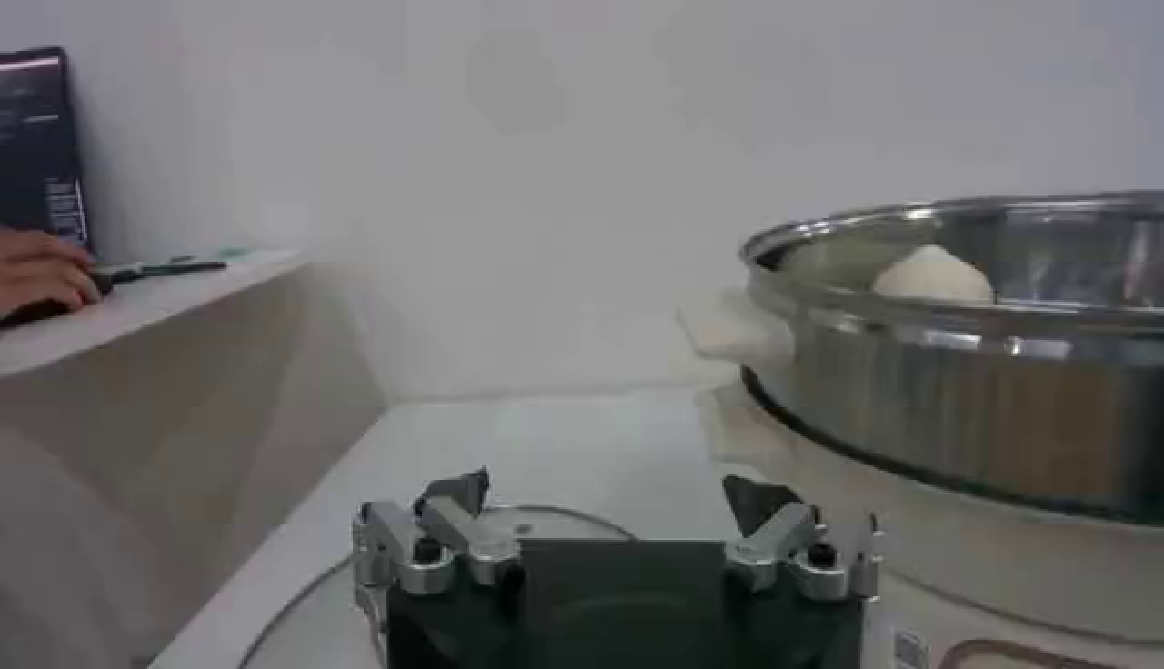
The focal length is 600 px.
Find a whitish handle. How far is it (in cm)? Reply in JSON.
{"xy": [741, 335], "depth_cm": 28.3}
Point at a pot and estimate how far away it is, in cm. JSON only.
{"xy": [995, 399], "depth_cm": 20.5}
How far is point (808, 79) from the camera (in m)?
0.61
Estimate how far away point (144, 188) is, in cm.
72.7
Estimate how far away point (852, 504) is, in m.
0.27
